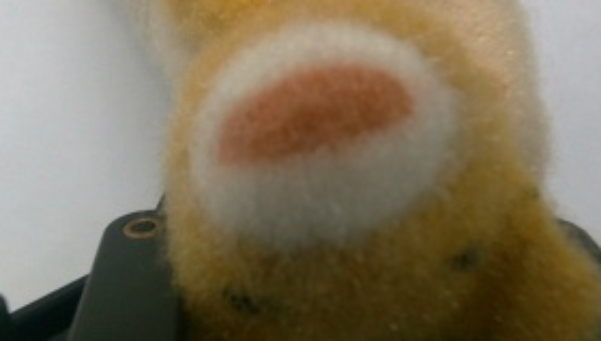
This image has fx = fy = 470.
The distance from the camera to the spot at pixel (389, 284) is 2.3 in.
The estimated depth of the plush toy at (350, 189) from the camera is 2.2 in.
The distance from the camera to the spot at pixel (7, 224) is 4.8 in.
